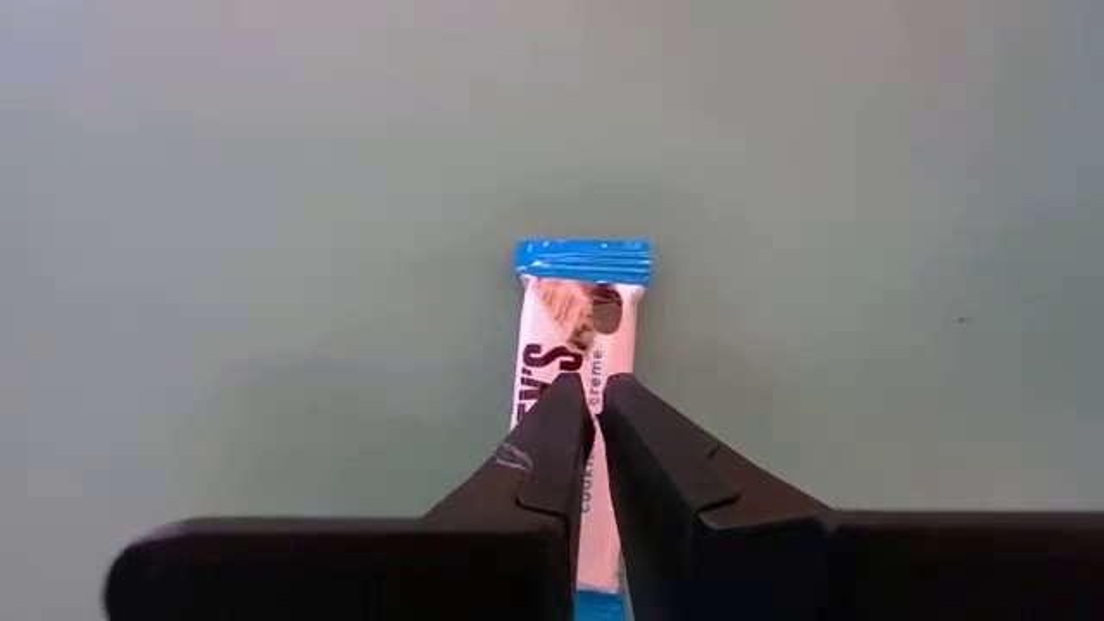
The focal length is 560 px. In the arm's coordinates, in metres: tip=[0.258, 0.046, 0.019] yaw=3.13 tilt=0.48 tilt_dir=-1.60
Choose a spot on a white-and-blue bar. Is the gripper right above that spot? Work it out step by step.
White-and-blue bar: at (583, 311)
Where the gripper would land: (589, 399)
Gap right in the picture ≈ -0.002 m
Gap up in the picture ≈ 0.021 m
Picture right, in the arm's axes = (cos(yaw), sin(yaw)) = (cos(3.13), sin(3.13)) = (-1.000, 0.012)
Picture up, in the arm's axes = (-sin(yaw), cos(yaw)) = (-0.012, -1.000)
Move = gap right * picture right + gap up * picture up = -0.002 * (-1.000, 0.012) + 0.021 * (-0.012, -1.000) = (0.002, -0.021) m
Target = tip + move = (0.258, 0.046) + (0.002, -0.021) = (0.260, 0.025) m
Length of the move = sqrt(0.002^2 + (-0.021)^2) = 0.021 m
Lined up (within 0.02 m)? 0.021 >= 0.02, so no
